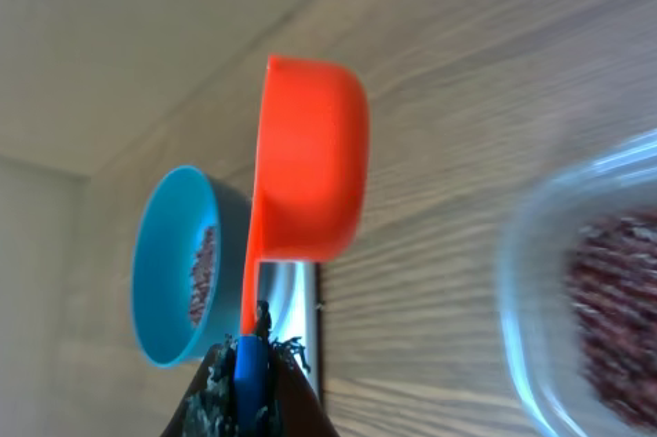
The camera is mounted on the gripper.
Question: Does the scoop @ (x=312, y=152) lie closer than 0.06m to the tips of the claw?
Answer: Yes.

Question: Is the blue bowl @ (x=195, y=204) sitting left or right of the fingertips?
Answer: Left.

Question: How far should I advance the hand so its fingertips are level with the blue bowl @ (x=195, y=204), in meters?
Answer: 0.328m.

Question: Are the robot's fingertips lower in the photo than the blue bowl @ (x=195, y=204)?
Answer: Yes.

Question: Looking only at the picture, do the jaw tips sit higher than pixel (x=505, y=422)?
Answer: Yes.

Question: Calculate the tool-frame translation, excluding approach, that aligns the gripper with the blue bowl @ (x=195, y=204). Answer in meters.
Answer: Left: 0.070m / down: 0.111m.

